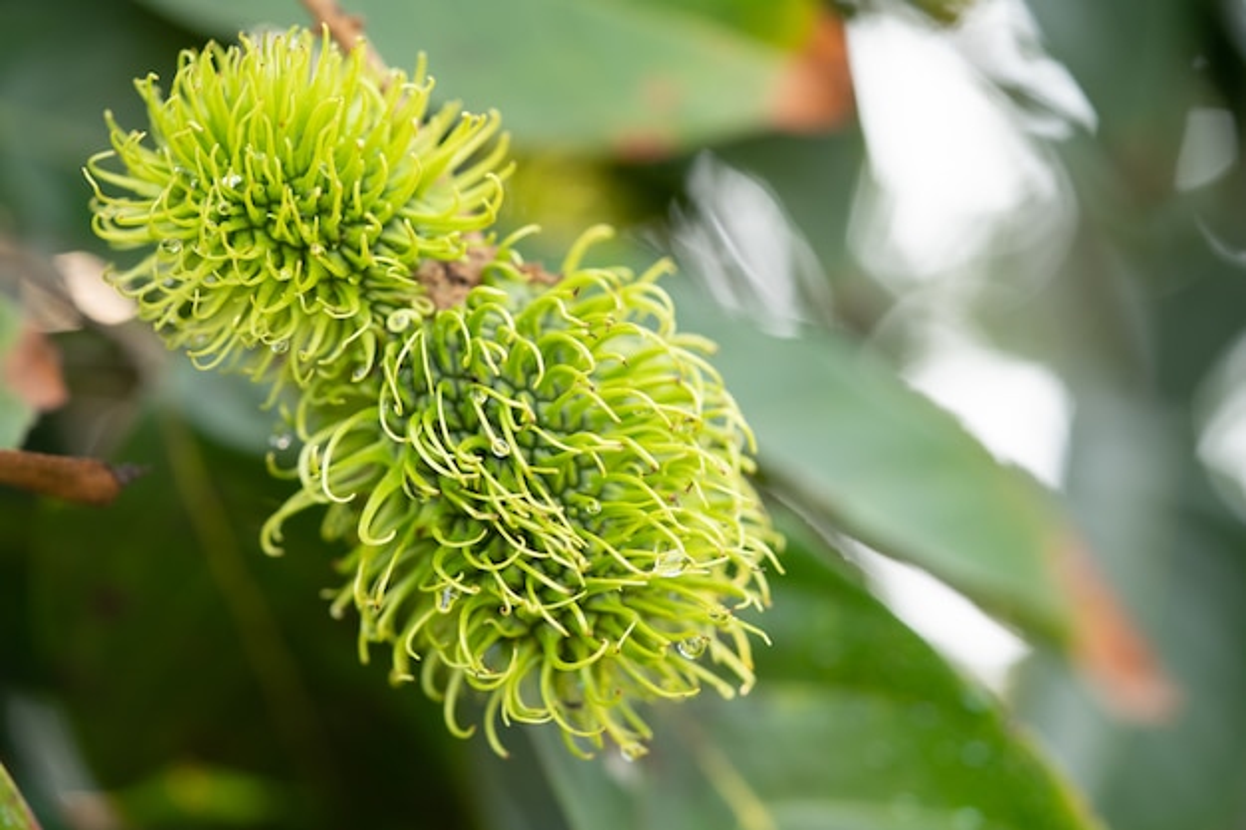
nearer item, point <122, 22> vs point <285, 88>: point <285, 88>
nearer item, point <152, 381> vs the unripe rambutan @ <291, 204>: the unripe rambutan @ <291, 204>
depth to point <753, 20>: 36.0 cm
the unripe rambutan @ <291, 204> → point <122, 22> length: 10.9 cm
